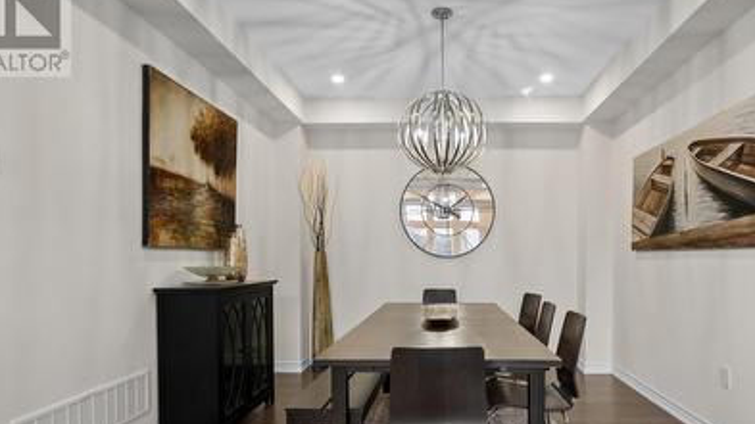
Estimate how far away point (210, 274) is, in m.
3.419
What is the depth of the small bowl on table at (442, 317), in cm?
310.9
